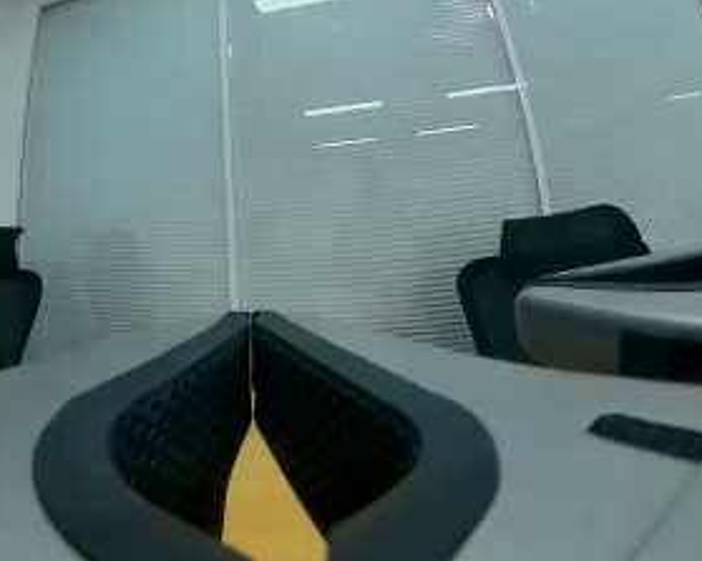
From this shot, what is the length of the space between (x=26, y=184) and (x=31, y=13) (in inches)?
37.85

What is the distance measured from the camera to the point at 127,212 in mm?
1297

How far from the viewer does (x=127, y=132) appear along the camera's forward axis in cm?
125.2

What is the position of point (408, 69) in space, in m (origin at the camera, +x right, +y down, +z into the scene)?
(0.235, -0.714, 1.209)

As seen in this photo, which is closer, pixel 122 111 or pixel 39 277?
pixel 39 277

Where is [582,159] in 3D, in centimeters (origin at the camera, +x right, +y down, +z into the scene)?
(82.1, -35.6, 124.9)

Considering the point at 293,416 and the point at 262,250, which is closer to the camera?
the point at 293,416

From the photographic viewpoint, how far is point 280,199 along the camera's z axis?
1.277 m

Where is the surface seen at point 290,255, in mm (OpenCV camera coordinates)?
(-201, -80, 1300)

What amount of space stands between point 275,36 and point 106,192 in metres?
0.934

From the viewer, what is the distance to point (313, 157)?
1255mm

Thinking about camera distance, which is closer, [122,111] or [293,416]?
[293,416]

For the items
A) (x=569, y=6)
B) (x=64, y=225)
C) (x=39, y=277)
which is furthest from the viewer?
(x=64, y=225)

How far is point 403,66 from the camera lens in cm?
120.7

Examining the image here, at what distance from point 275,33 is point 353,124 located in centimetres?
47.8

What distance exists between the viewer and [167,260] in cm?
131.6

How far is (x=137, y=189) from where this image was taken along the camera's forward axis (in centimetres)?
128.4

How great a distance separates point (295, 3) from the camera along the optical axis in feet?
3.851

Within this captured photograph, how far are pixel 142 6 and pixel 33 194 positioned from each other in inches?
40.04

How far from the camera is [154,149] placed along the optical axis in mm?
1261

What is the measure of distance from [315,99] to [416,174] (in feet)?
1.441

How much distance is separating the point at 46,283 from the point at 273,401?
175.8cm

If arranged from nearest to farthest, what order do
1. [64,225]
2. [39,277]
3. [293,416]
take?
1. [293,416]
2. [39,277]
3. [64,225]
